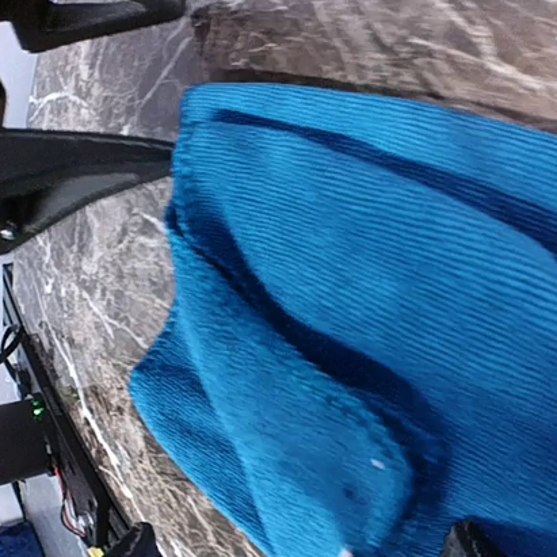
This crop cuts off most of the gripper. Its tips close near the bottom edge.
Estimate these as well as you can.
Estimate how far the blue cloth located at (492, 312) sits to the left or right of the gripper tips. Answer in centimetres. right by 3.2 centimetres
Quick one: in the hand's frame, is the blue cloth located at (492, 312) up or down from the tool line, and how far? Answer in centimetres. up by 5.5 centimetres
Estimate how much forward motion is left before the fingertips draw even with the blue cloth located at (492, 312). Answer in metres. about 0.005 metres
